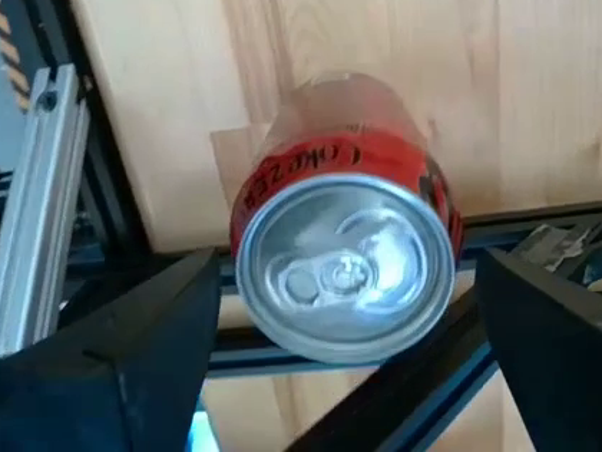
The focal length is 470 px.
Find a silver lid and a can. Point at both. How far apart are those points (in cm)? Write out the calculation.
Silver lid: at (344, 267), depth ~ 11.6 cm
Can: at (347, 230), depth ~ 11.5 cm
Difference in the image plane ~ 0.9 cm
Depth difference = 11.6 - 11.5 = 0.1 cm
Total distance = sqrt(difference in the image plane**2 + depth difference**2) = sqrt(0.9**2 + 0.1**2) = 0.9 cm
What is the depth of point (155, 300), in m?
0.076
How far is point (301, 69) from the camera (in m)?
0.219
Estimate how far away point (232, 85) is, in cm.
22.4
